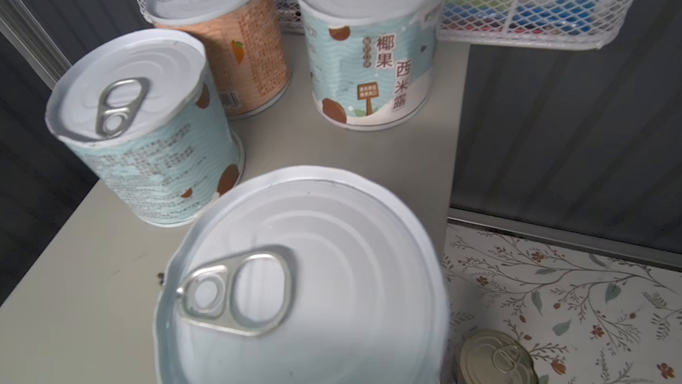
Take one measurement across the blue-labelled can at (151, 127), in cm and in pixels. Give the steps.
Actual size ~ 7.0 cm
Edges: (101, 180), (209, 68)
Size in pixels = sqrt((209 - 101)**2 + (180 - 68)**2) = 156 px
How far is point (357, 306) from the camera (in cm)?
7.5
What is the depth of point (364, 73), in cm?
16.4
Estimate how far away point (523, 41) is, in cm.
21.2
